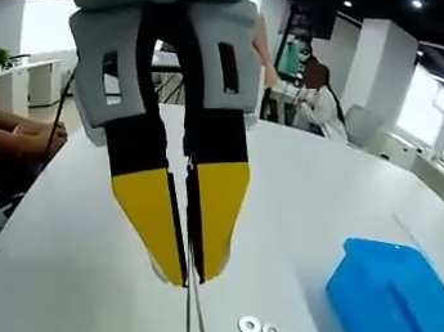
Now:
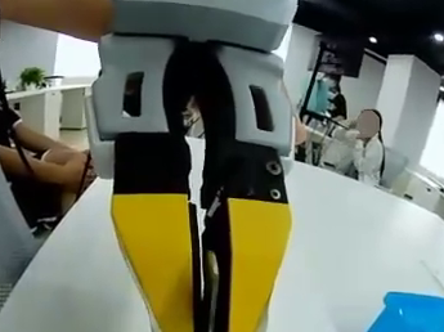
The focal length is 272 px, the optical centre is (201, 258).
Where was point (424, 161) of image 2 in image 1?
[400, 122]
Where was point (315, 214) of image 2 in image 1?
[280, 169]
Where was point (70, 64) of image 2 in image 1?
[35, 42]
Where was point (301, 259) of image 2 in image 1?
[263, 211]
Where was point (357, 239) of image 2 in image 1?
[323, 193]
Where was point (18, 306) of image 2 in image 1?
out of view
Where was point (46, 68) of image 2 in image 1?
[12, 48]
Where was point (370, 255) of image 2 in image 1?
[336, 208]
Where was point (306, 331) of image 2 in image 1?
[266, 279]
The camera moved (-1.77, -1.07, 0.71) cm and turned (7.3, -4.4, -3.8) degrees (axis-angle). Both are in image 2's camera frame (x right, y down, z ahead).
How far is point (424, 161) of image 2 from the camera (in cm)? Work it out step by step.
Same point in image 1: (400, 122)
Lens distortion: too large to triangulate
Depth by eye ≈ 314.9 cm
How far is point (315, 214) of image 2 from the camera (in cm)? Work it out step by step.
Same point in image 1: (280, 169)
Lens distortion: too large to triangulate
Depth by eye ≈ 41.8 cm
